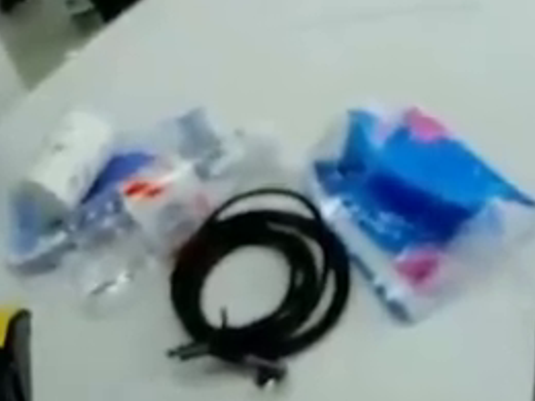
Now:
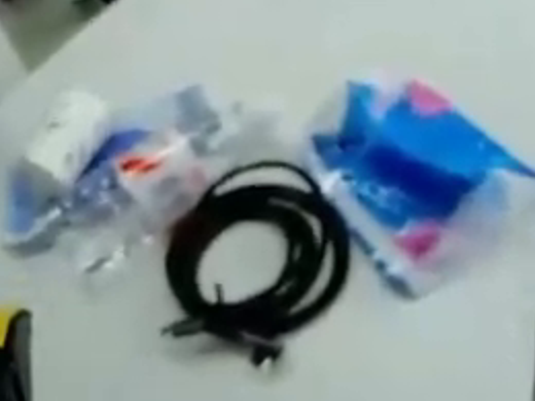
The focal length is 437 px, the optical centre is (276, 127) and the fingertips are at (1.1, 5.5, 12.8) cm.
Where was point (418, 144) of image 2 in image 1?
[417, 172]
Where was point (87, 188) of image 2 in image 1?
[92, 211]
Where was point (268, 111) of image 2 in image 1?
[270, 137]
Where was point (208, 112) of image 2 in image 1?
[212, 137]
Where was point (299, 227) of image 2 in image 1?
[301, 252]
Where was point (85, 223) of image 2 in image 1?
[89, 245]
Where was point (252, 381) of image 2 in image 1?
out of view
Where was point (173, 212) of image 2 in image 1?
[177, 237]
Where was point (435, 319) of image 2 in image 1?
[433, 342]
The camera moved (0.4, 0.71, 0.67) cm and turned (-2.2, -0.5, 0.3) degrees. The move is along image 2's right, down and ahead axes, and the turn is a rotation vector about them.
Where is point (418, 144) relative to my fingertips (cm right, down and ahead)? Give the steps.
Same point in image 1: (417, 172)
Lens distortion: too large to triangulate
Estimated depth ≈ 24.7 cm
Right of the camera ≈ 8.4 cm
Down from the camera ≈ 1.1 cm
Offset = (right, down, depth) − fingertips = (8.4, 1.1, 24.7) − (1.1, 5.5, 12.8) = (7.3, -4.4, 11.9) cm
Would the fingertips close on that exact spot? no
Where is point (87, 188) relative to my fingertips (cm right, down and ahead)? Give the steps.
Same point in image 1: (92, 211)
Lens distortion: noticeable, but triangulation still works here
With the camera's turn undone = (92, 211) rotated by (2.2, 0.5, -0.3) degrees = (98, 194)
Parallax in x = 98 − 87 = 11 px
Pixels from centre = 98 − 276 = -178 px
Depth = (focal length × move right − pixels from centre × move ahead) ÷ parallax = (437 × 0.4 − (-178) × 0.67) ÷ 11 = (174.8 − (-119.26)) ÷ 11 = 294.06 ÷ 11 = 26.7 cm
Right of the camera ≈ -12.5 cm
Down from the camera ≈ 4.0 cm
Offset = (right, down, depth) − fingertips = (-12.5, 4.0, 26.7) − (1.1, 5.5, 12.8) = (-13.6, -1.5, 13.9) cm
Would the fingertips close on that exact spot? no
